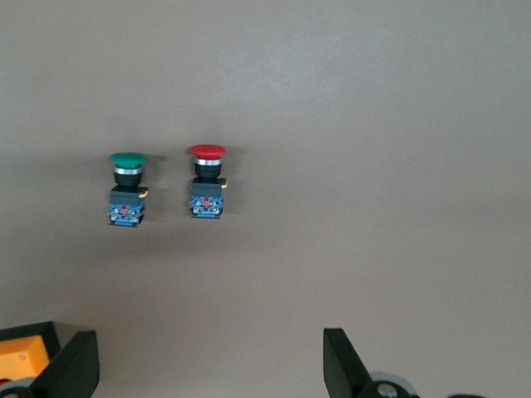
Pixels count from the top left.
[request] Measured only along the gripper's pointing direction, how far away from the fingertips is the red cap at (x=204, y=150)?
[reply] Approx. 10.1 in
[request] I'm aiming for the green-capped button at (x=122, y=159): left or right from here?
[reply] Left
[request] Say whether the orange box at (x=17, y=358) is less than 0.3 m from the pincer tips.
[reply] Nope
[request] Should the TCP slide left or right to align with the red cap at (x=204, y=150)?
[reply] Left
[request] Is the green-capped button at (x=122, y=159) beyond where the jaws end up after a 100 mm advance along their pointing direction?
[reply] Yep
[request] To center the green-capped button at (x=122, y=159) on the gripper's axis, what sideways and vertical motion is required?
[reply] Left 4.2 in, up 2.8 in
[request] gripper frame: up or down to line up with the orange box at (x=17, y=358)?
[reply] Down
